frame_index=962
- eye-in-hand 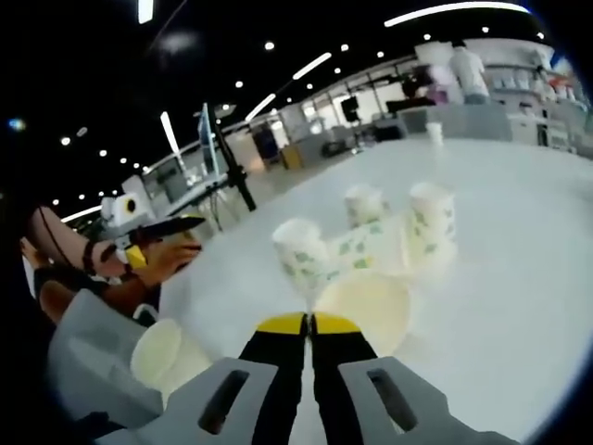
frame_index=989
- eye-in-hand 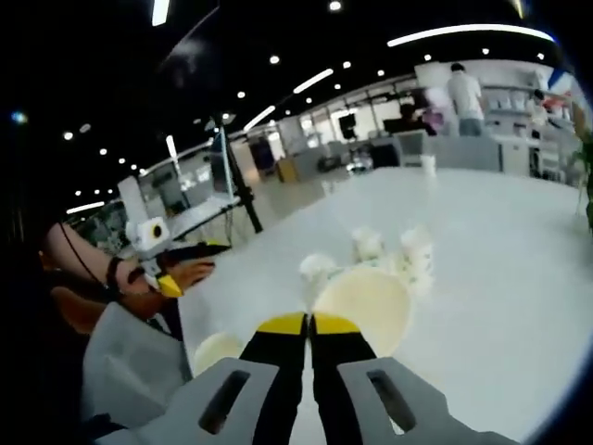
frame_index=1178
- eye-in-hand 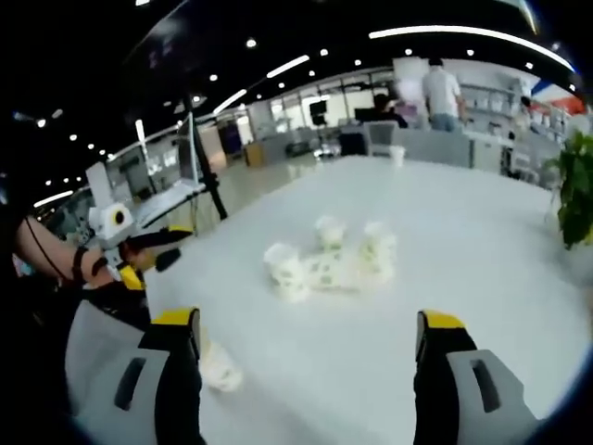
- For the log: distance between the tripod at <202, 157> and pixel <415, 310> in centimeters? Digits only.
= 81.1
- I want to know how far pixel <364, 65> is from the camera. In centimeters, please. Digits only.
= 377.0
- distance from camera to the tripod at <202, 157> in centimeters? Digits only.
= 66.3
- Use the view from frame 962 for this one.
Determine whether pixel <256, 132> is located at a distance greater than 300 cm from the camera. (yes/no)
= yes
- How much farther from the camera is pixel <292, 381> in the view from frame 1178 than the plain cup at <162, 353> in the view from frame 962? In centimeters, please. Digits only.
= 8.0
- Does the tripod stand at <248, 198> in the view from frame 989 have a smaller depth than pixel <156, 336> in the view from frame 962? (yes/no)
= no
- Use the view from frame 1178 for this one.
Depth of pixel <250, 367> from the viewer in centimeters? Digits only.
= 21.0
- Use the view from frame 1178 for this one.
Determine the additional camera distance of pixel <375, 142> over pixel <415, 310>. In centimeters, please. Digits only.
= 192.1
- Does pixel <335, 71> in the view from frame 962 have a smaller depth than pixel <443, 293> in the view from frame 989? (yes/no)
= no
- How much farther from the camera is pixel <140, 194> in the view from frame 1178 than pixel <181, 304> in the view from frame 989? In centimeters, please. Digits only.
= 385.1
